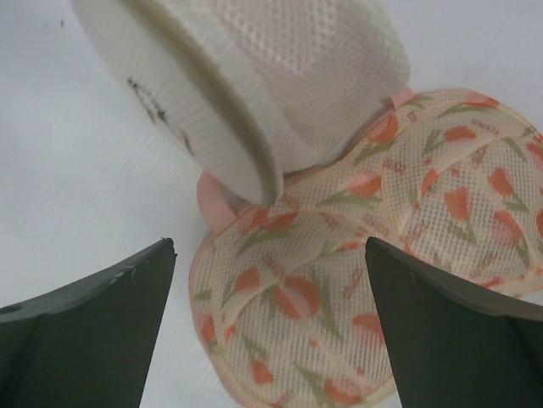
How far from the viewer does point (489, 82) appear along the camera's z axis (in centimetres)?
27.9

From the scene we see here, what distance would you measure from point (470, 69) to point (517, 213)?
0.13 meters

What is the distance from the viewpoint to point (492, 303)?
0.08 m

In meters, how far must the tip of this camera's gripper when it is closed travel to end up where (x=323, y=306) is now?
0.09

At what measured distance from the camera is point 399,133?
0.836 ft

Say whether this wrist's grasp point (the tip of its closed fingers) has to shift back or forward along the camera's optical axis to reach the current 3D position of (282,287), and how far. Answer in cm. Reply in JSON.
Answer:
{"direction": "forward", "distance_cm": 7.1}

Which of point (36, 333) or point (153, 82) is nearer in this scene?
point (36, 333)

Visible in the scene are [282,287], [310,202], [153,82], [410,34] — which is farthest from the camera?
[410,34]

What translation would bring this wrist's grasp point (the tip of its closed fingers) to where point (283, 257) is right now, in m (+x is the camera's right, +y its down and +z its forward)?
(0.009, 0.015, 0.076)

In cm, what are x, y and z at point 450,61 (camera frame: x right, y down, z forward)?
(15.1, -12.4, 27.8)

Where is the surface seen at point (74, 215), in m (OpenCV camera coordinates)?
(-0.158, 0.006, 0.261)

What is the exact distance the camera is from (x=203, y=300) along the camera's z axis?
0.25 metres

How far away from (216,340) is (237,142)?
0.16 metres

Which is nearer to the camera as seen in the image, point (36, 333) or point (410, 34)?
point (36, 333)

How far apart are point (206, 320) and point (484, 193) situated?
0.712ft

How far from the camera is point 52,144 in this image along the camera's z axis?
0.26 m

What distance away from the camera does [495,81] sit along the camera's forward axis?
0.916 feet

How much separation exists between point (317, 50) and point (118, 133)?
0.593ft

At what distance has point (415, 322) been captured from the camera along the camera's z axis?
99 millimetres

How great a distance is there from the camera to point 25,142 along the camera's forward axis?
261mm

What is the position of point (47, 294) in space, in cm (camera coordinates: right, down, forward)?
(-6.0, 2.3, 8.7)

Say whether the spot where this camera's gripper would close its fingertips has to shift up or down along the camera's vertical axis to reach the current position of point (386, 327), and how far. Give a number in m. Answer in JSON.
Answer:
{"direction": "down", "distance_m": 0.027}

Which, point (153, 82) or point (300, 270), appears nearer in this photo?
point (153, 82)

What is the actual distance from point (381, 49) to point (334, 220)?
11.7cm

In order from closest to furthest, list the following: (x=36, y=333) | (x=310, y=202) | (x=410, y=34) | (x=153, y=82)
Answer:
1. (x=36, y=333)
2. (x=153, y=82)
3. (x=310, y=202)
4. (x=410, y=34)

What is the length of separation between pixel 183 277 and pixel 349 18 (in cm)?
21.1

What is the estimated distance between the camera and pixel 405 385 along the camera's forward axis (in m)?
0.11
